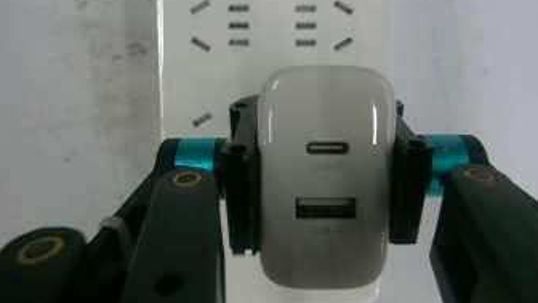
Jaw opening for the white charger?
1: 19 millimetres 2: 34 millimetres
2: 34 millimetres
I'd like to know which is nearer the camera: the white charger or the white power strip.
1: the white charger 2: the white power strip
1: the white charger
